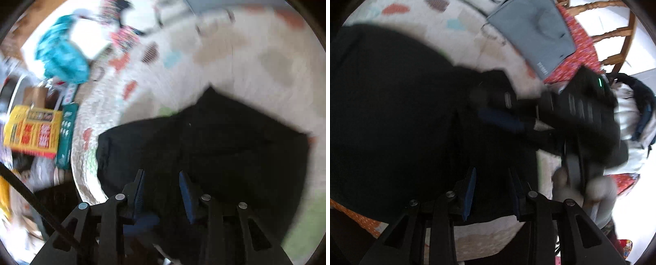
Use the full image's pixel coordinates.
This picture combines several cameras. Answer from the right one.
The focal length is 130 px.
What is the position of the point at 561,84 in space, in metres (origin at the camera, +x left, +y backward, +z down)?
(-0.400, -0.600, -0.303)

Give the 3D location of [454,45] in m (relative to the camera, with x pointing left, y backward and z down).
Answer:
(0.057, -0.146, -0.138)

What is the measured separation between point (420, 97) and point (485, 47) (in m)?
0.19

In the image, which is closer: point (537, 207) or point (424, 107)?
point (537, 207)

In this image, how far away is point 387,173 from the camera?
0.07 m

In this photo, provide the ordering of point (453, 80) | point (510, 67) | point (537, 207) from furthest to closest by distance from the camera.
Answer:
point (510, 67) → point (453, 80) → point (537, 207)

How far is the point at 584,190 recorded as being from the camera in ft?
0.31

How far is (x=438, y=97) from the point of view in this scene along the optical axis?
0.12 metres

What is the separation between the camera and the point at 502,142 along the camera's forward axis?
16.8 cm

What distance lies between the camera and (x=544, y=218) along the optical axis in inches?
2.13

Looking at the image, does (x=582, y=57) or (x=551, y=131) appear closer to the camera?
(x=551, y=131)

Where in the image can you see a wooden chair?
(619,34)

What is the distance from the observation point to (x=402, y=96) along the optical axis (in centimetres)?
8.9

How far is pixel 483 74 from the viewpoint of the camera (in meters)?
0.17

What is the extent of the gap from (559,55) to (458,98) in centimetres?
54.8

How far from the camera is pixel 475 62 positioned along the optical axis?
0.18m

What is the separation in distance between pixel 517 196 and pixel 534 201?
13mm

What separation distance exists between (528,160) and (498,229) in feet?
0.40

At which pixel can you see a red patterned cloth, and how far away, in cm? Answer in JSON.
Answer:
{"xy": [580, 51], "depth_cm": 39.4}

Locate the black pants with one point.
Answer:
(391,112)
